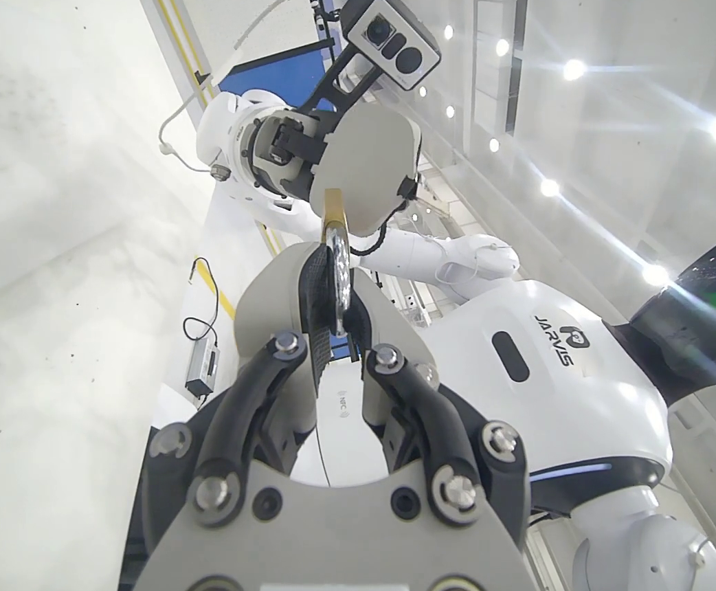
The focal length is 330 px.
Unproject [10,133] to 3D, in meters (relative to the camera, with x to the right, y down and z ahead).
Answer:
(-0.254, -0.117, 0.207)

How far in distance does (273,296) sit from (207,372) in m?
1.87

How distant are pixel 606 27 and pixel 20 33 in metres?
5.34

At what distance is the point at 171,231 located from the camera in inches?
16.93

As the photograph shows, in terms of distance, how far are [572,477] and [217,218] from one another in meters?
2.57

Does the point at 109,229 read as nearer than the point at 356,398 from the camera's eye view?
Yes

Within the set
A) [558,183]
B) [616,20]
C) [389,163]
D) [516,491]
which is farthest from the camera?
[558,183]

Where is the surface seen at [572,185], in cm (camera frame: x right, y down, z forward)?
(316.5, -161.4, 477.2)

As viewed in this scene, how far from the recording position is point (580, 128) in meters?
4.29

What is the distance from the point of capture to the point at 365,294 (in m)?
0.11

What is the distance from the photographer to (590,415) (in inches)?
14.56

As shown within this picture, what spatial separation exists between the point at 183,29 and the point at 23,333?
304.3 centimetres

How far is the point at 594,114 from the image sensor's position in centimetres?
402.7

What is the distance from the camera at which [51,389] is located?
0.22 m

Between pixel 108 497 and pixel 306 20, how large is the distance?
2977 mm

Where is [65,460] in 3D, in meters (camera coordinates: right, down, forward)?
(-0.207, 0.118, 0.219)

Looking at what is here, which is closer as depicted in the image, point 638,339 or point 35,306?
point 35,306

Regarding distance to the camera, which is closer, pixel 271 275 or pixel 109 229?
pixel 271 275

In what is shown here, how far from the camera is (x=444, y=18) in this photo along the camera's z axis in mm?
5471

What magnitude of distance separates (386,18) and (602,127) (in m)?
5.32

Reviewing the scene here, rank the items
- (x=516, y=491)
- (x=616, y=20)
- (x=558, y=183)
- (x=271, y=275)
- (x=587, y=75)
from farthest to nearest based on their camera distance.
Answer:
(x=558, y=183) > (x=587, y=75) > (x=616, y=20) > (x=271, y=275) > (x=516, y=491)

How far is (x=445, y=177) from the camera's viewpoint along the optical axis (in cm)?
710.7

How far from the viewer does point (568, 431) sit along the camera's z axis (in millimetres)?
370
